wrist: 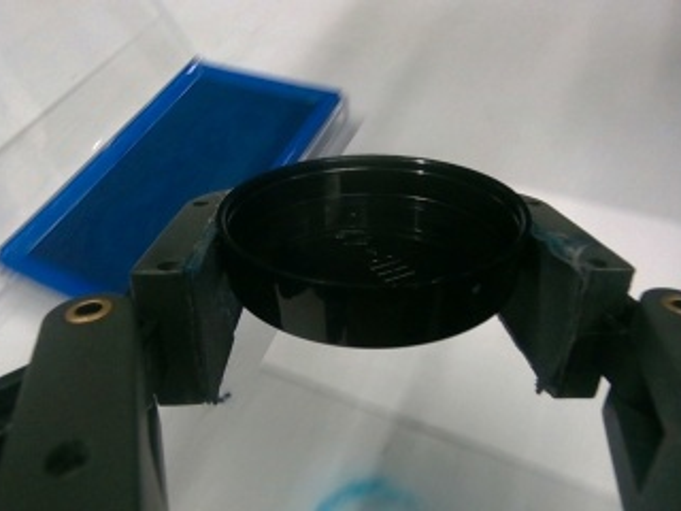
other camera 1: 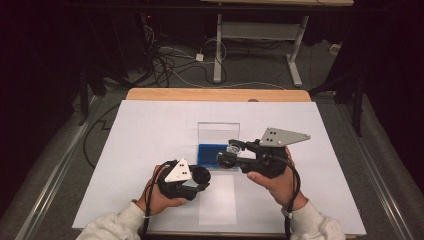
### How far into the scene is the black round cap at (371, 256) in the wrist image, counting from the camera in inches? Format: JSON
{"answer_in": 3.6}

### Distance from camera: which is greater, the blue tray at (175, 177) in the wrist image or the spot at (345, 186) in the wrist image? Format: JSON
{"answer": "blue tray at (175, 177) in the wrist image"}

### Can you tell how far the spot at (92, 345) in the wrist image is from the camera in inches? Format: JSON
{"answer_in": 2.4}

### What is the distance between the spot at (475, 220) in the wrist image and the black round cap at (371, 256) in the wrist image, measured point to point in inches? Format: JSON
{"answer_in": 0.8}

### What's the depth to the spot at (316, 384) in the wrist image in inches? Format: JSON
{"answer_in": 5.9}

